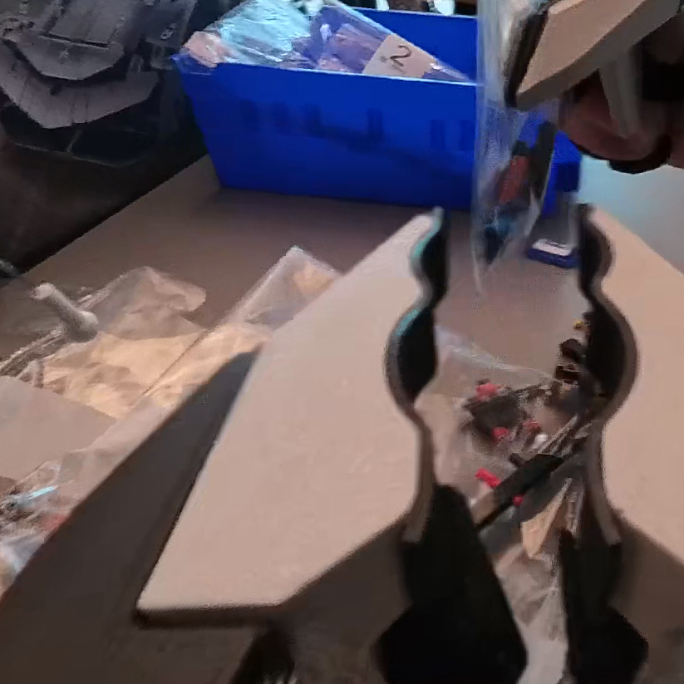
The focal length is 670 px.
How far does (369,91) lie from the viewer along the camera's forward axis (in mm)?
458

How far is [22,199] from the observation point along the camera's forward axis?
475mm

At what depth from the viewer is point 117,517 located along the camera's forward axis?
81 mm

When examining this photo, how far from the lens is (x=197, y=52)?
0.504 m
